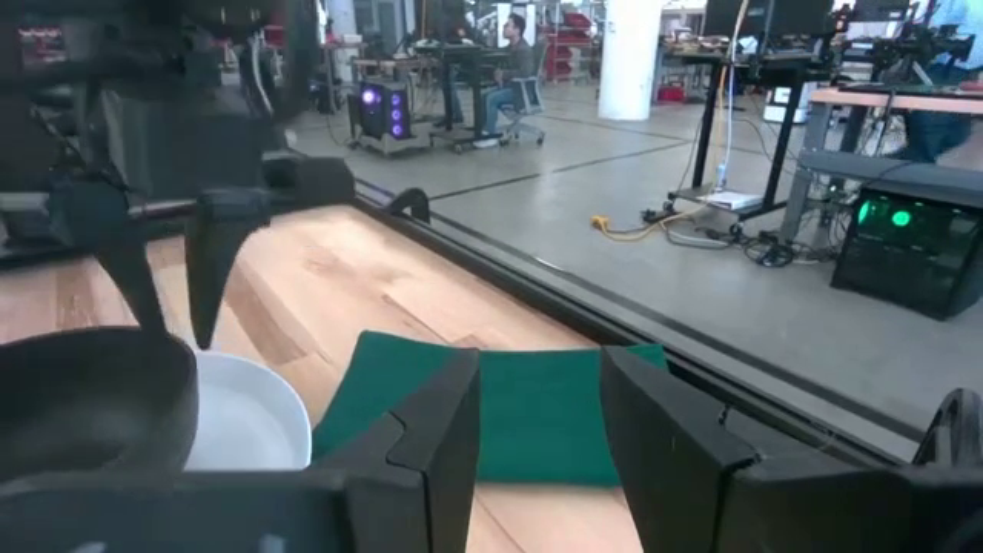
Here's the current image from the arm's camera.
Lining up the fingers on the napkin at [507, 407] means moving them 0.1 cm to the left and 14.0 cm down.
